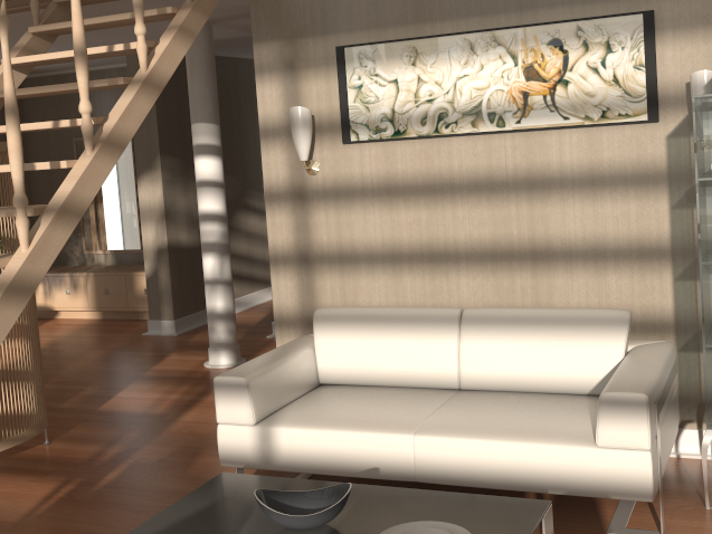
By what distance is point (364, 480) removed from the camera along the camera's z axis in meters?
4.50

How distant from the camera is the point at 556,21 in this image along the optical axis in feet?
14.7

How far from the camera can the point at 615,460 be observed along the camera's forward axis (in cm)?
356

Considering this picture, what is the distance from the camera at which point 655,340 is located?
453cm

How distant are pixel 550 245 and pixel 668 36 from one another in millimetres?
1072

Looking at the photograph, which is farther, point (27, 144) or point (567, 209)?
point (27, 144)

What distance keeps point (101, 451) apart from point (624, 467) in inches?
111

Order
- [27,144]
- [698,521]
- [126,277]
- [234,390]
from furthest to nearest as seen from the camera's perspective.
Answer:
[27,144] → [126,277] → [234,390] → [698,521]

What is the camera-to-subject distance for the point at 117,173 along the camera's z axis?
31.5ft

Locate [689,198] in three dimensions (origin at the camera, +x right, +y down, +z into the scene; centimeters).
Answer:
(147, -30, 438)

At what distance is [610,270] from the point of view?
4565 millimetres

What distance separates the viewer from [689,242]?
4.41 meters

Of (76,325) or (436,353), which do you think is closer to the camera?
(436,353)

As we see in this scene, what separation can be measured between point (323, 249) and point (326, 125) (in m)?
0.64

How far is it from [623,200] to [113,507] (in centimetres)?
264

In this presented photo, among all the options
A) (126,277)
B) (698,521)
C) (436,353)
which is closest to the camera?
(698,521)

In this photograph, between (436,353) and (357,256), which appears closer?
(436,353)

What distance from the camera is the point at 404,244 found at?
4950 mm

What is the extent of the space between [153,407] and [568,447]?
10.2 ft

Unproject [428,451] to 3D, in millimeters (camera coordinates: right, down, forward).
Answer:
(277, 705, 3836)

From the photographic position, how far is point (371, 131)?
4914mm

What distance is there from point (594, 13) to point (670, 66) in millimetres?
410

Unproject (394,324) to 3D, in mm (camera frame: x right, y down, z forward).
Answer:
(173, 261, 4540)
